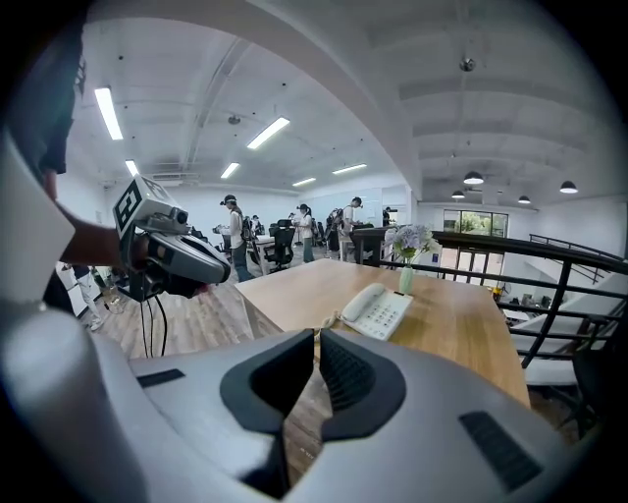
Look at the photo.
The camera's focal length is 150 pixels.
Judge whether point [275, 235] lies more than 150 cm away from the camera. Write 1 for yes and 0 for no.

1

